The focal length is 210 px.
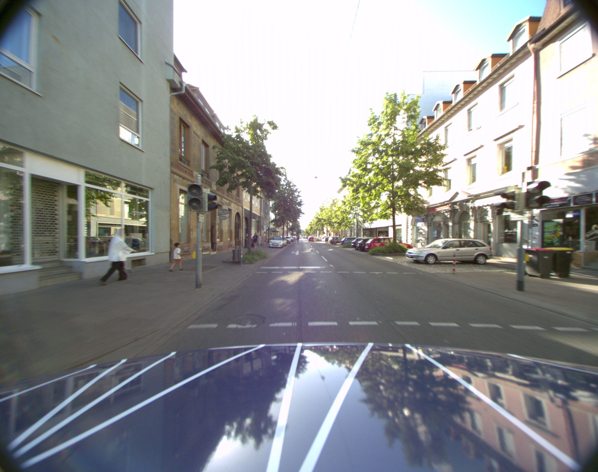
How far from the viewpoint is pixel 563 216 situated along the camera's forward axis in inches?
433

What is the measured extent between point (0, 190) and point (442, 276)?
13766mm

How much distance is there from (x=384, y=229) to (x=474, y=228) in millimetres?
22991

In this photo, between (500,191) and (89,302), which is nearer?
(89,302)

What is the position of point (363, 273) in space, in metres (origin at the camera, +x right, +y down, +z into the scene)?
(2.84, 1.59, 9.35)

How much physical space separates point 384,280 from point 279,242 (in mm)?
19617

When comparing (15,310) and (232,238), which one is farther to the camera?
(232,238)

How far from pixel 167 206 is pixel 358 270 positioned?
31.4ft

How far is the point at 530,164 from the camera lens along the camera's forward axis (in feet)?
37.8

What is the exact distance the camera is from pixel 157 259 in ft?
30.1

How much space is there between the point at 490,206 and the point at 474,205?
3.98 feet

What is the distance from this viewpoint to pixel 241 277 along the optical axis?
8454mm

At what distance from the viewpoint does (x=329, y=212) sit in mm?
53447

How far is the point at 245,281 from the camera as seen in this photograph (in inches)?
312

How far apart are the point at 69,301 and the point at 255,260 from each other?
7510 mm

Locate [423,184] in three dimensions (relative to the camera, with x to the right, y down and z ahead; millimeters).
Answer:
(7917, -3491, 13530)

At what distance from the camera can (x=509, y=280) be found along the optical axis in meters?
7.82

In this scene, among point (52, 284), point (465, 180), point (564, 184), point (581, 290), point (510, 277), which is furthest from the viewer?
point (465, 180)

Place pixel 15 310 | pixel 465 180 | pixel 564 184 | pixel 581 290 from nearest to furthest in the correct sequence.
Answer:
pixel 15 310
pixel 581 290
pixel 564 184
pixel 465 180

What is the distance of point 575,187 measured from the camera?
31.7 feet

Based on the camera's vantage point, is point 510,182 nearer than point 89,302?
No

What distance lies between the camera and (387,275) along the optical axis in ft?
29.8

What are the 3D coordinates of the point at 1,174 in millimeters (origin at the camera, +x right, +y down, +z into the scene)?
(-6396, -1362, 4496)
